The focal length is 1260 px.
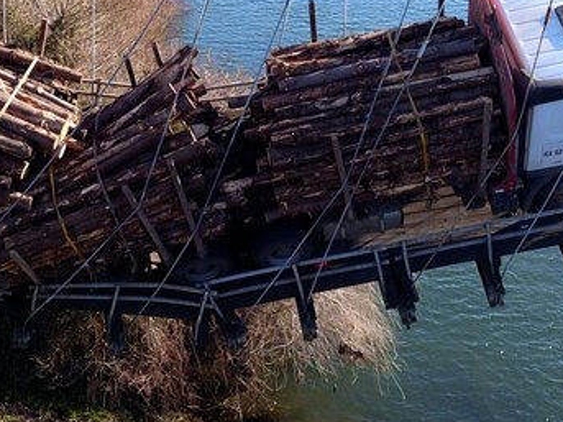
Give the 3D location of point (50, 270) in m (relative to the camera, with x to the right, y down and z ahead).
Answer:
(-3.23, 0.82, 17.54)

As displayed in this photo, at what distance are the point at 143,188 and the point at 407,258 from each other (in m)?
3.87

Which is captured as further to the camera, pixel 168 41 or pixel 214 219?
pixel 168 41

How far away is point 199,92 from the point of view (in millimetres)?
18036

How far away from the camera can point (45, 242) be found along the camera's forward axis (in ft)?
56.1

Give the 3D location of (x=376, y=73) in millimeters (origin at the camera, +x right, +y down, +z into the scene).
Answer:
(1317, -1914, 17487)

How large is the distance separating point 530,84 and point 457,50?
1264 millimetres

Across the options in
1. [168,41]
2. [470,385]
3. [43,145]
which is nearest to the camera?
[43,145]

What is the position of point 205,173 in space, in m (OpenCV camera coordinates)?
(-1.04, -0.52, 17.34)

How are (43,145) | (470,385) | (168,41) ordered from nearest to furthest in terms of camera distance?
(43,145)
(470,385)
(168,41)

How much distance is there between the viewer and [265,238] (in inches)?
699

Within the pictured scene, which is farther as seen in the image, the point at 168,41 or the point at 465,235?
the point at 168,41

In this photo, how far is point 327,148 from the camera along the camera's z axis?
17.0 metres

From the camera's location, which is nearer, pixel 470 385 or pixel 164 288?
pixel 164 288

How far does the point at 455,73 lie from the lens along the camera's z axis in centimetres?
1763

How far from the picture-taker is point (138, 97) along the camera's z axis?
705 inches

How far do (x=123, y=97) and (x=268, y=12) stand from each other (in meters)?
24.2

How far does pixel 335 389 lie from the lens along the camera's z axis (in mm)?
28250

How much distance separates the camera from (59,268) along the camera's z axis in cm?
1754

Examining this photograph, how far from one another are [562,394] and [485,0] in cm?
1113

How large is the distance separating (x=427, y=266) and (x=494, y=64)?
10.1 ft

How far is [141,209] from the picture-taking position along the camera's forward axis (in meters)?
16.8

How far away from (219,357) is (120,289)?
9.71 meters
